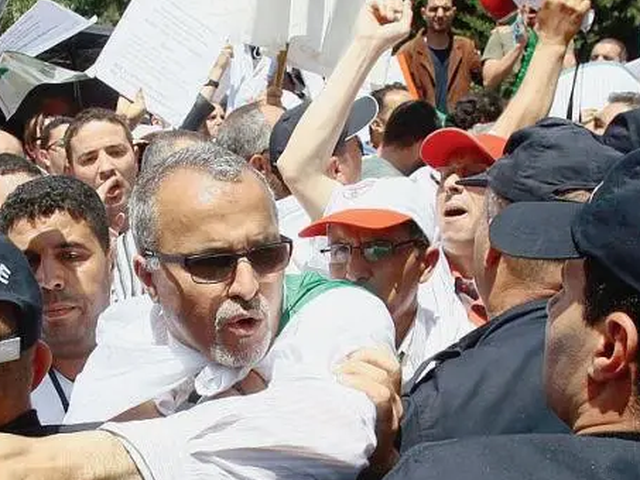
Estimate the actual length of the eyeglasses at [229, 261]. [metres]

~0.16m

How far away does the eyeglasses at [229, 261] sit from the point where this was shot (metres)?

~1.39m

